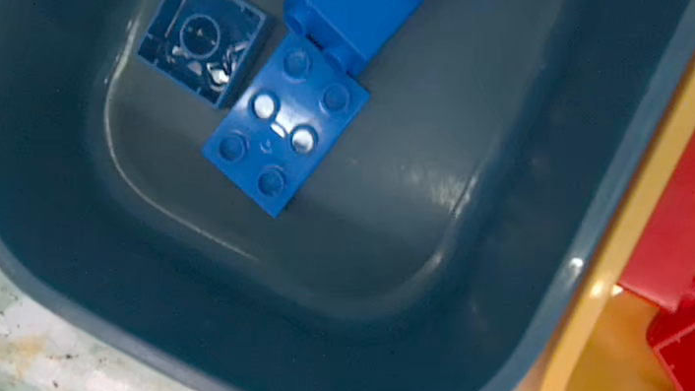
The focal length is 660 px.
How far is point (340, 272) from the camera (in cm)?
22.8
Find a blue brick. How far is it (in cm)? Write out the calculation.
Pixel: (301, 100)
Edges: (237, 185), (332, 62)
Apparent size = √((332 - 237)² + (185 - 62)²) = 155 px
True size ≈ 4.7 cm
Distance = focal length · true size / apparent size = 660 · 4.7 / 155 = 20.0 cm
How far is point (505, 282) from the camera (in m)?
0.185
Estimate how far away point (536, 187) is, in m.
0.193
